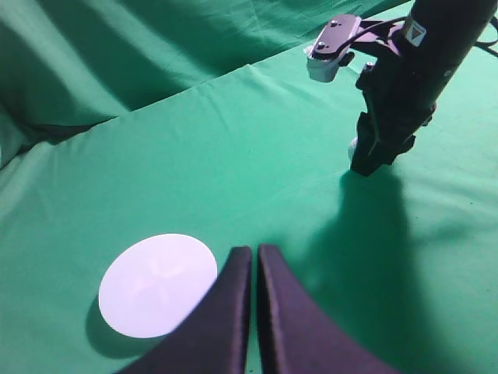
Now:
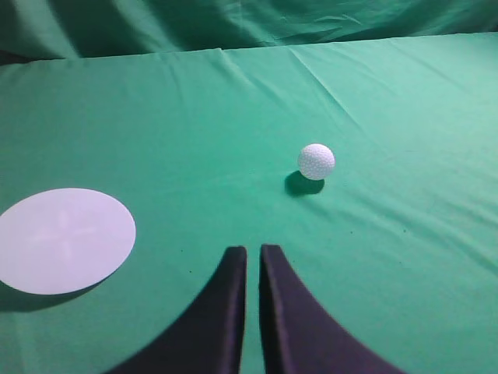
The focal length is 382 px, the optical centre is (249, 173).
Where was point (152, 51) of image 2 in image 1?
[189, 86]
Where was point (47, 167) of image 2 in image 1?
[129, 222]
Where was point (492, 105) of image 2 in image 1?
out of view
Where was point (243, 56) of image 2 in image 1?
[272, 65]
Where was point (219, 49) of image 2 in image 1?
[247, 65]
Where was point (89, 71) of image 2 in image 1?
[140, 122]
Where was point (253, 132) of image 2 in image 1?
[298, 140]
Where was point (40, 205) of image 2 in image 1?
[132, 258]
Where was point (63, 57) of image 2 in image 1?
[115, 115]
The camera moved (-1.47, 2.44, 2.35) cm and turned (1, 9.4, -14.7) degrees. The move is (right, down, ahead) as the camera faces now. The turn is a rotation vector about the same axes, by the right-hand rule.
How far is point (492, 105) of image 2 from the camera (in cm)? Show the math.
In image 1: out of view, so can't triangulate
Depth by eye ≈ 58.1 cm
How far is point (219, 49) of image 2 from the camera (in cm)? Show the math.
In image 1: (247, 65)
Lens distortion: small
With the camera's turn undone = (247, 65) rotated by (-1, -9.4, 14.7) degrees = (212, 66)
Parallax in y = 66 - 49 = 17 px
Pixels from centre = 66 - 173 = -107 px
Depth = (focal length · move down - pixels from centre · move ahead) / parallax = (382 · 2.44 - (-107) · 2.35) / 17 = (932.08 - (-251.45)) / 17 = 1183.53 / 17 = 69.6 cm
